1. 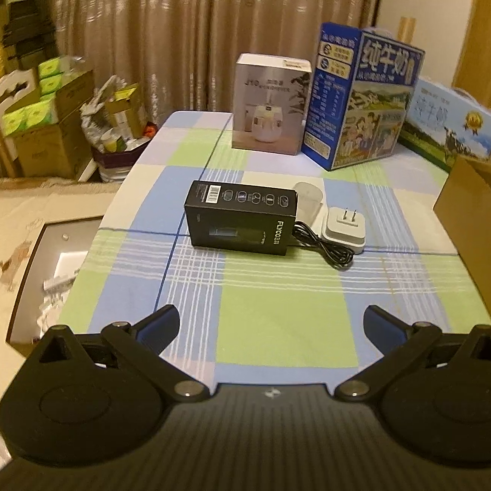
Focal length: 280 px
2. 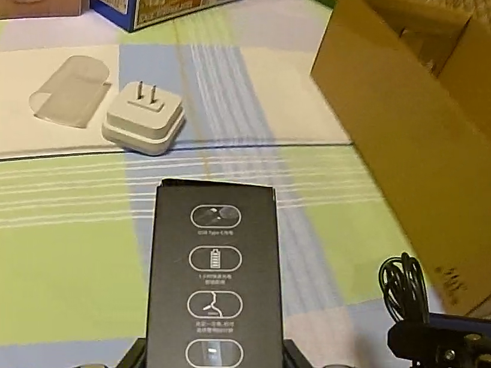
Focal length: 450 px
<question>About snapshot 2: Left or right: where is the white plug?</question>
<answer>left</answer>
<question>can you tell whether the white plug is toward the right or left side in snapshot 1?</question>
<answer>right</answer>
